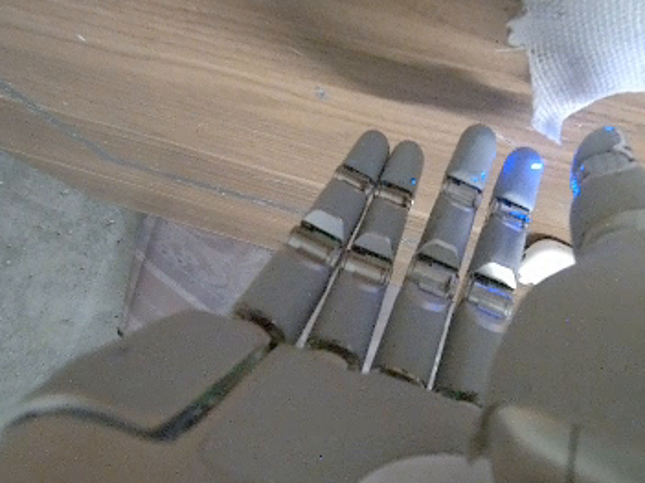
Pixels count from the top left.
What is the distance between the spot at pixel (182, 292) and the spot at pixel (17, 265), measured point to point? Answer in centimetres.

21

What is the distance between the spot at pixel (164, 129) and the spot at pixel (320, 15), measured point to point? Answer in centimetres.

21

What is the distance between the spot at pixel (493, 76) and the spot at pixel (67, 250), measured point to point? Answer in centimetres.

77

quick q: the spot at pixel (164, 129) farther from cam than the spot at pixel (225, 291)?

No

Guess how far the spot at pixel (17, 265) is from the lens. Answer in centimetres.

70

